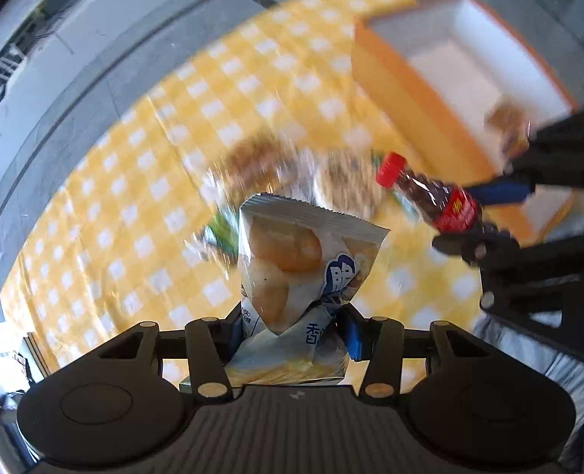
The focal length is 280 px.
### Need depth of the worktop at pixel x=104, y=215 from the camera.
About 38.4 centimetres.

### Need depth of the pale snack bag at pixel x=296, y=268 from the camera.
About 9.9 centimetres.

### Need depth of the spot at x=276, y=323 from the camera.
About 9.8 centimetres.

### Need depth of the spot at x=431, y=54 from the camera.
About 31.4 centimetres.

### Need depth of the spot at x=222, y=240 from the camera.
About 31.5 centimetres.

